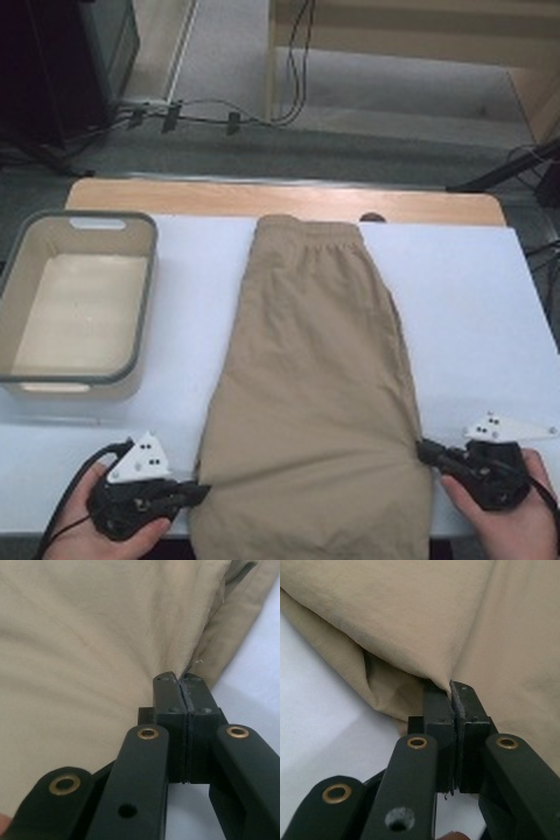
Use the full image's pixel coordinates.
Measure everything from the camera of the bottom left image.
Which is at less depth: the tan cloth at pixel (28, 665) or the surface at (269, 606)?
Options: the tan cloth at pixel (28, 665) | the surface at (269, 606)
the surface at (269, 606)

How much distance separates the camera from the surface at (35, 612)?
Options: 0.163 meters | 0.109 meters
0.163 meters

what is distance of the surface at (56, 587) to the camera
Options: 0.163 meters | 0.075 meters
0.163 meters

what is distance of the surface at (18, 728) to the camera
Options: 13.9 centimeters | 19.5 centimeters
13.9 centimeters

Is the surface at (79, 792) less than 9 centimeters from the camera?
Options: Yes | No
Yes

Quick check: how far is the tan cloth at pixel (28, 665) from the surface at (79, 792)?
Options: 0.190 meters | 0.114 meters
0.114 meters

